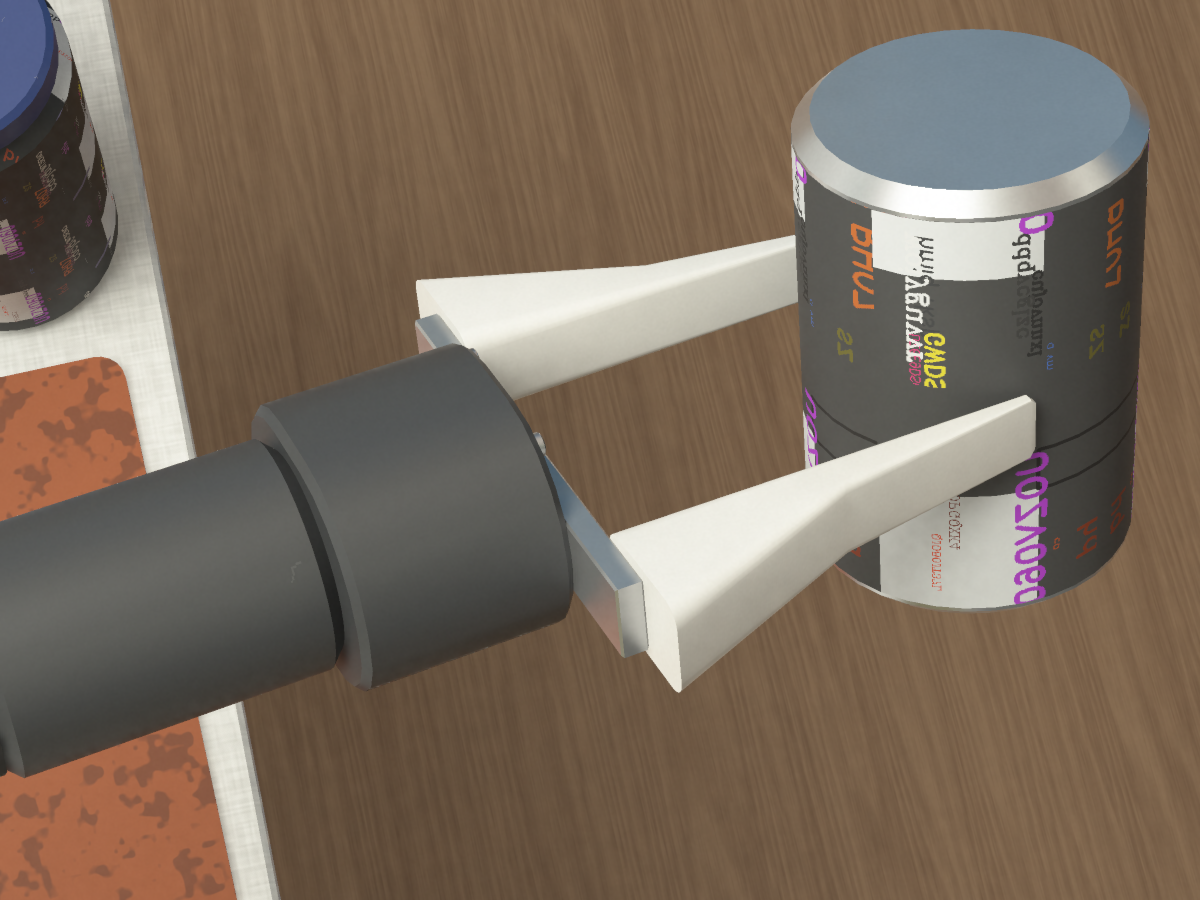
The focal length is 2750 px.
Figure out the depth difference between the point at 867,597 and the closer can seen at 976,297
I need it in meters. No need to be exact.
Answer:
1.2 metres
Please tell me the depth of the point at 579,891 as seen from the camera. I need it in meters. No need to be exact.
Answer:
1.7 metres
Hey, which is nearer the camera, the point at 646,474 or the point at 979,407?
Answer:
the point at 979,407
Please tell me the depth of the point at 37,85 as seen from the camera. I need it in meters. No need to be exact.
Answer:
0.8 metres
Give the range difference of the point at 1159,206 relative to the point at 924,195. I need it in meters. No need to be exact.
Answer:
1.4 metres
